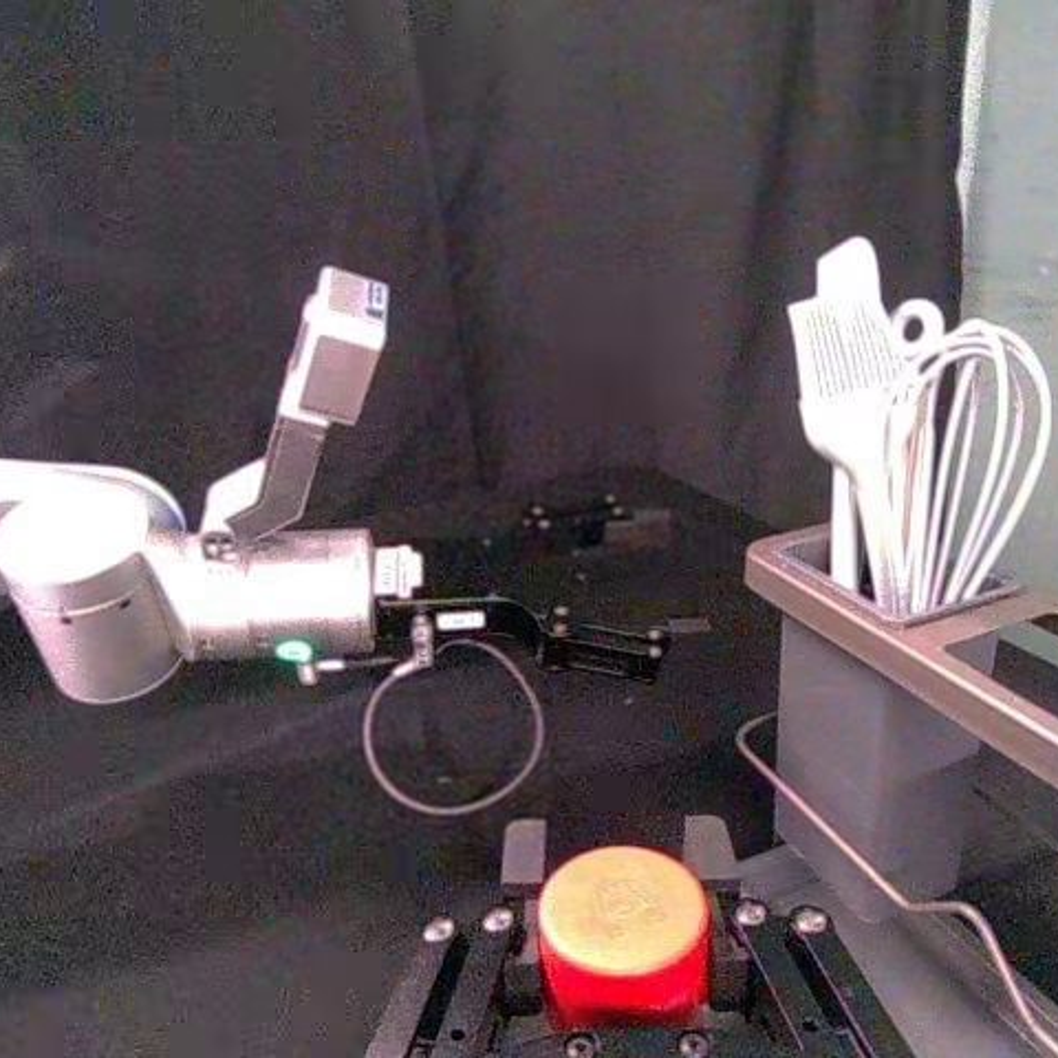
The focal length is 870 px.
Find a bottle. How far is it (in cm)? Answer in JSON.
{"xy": [624, 940], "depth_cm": 12.7}
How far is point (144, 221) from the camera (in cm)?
70.4
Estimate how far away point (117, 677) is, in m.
0.370
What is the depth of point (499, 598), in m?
0.393
